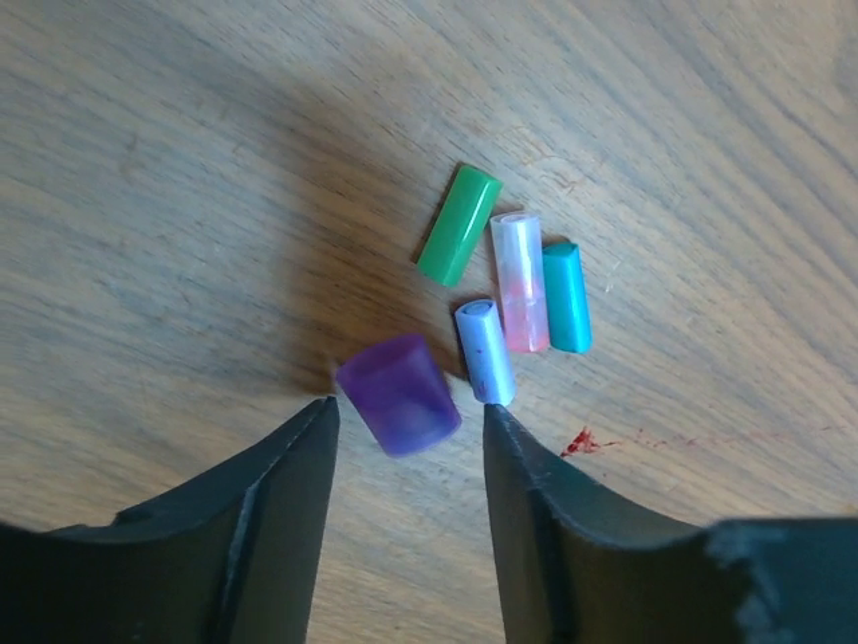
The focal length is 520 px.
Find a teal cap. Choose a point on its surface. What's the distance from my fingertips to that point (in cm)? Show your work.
Where the fingertips would meet: pixel (408, 412), depth ~ 14.8 cm
Teal cap: pixel (565, 297), depth ~ 14.6 cm
Forward = object depth - fingertip depth = 14.6 - 14.8 = -0.2 cm
Right of the fingertips ~ 4.4 cm
Down from the fingertips ~ -3.2 cm
Total distance = sqrt(forward**2 + right**2 + down**2) = sqrt((-0.2)**2 + 4.4**2 + (-3.2)**2) = 5.4 cm
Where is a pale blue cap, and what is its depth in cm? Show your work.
Location: (484, 350)
Edges: (466, 359), (506, 349)
Apparent size = sqrt((506 - 466)**2 + (359 - 349)**2) = 41 px
Physical size ~ 1.2 cm
Depth = focal length * physical size / apparent size = 520 * 1.2 / 41 = 15.2 cm
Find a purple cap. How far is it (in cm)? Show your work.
Location: (398, 393)
Edges: (373, 346), (426, 449)
Apparent size = sqrt((426 - 373)**2 + (449 - 346)**2) = 116 px
Physical size ~ 3.4 cm
Depth = focal length * physical size / apparent size = 520 * 3.4 / 116 = 15.2 cm
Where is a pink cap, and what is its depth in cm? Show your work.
Location: (520, 281)
Edges: (513, 212), (528, 352)
Apparent size = sqrt((528 - 513)**2 + (352 - 212)**2) = 141 px
Physical size ~ 4.0 cm
Depth = focal length * physical size / apparent size = 520 * 4.0 / 141 = 14.8 cm
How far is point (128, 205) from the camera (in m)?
0.13
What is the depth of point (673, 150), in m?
0.14
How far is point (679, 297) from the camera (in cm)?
16.3
